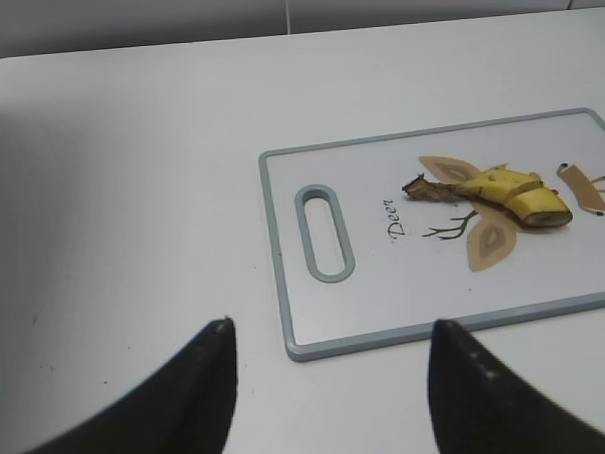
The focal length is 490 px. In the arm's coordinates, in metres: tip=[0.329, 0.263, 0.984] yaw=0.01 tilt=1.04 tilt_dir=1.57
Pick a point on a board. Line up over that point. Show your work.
Board: at (397, 280)
Where the gripper would land: below the picture
Gap right in the picture ≈ 0.063 m
Gap up in the picture ≈ 0.166 m
Picture right, in the arm's axes = (cos(yaw), sin(yaw)) = (cos(0.01), sin(0.01)) = (1.000, 0.010)
Picture up, in the arm's axes = (-sin(yaw), cos(yaw)) = (-0.010, 1.000)
Move = gap right × picture right + gap up × picture up = 0.063 × (1.000, 0.010) + 0.166 × (-0.010, 1.000) = (0.061, 0.167) m
New position = tip + move = (0.329, 0.263) + (0.061, 0.167) = (0.390, 0.430) m
Distance to move = √(0.061² + 0.167²) = 0.178 m
Lined up already (within 0.02 m)? 0.178 ≥ 0.02, so no
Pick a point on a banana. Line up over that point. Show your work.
Banana: at (517, 190)
Where the gripper would land: below the picture
Gap right in the picture ≈ 0.168 m
Gap up in the picture ≈ 0.241 m
Picture right, in the arm's axes = (cos(yaw), sin(yaw)) = (cos(0.01), sin(0.01)) = (1.000, 0.010)
Picture up, in the arm's axes = (-sin(yaw), cos(yaw)) = (-0.010, 1.000)
Move = gap right × picture right + gap up × picture up = 0.168 × (1.000, 0.010) + 0.241 × (-0.010, 1.000) = (0.166, 0.243) m
New position = tip + move = (0.329, 0.263) + (0.166, 0.243) = (0.495, 0.506) m
Distance to move = √(0.166² + 0.243²) = 0.294 m
Lined up already (within 0.02 m)? 0.294 ≥ 0.02, so no
